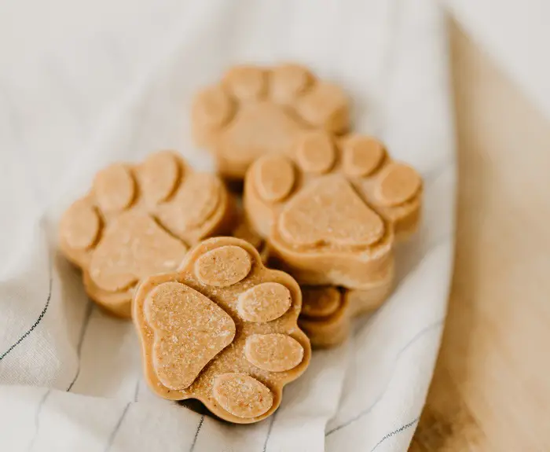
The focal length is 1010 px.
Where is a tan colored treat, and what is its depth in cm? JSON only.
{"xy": [222, 332], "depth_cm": 21.8}
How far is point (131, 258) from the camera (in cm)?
23.3
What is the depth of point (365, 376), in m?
0.23
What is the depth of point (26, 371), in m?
0.22
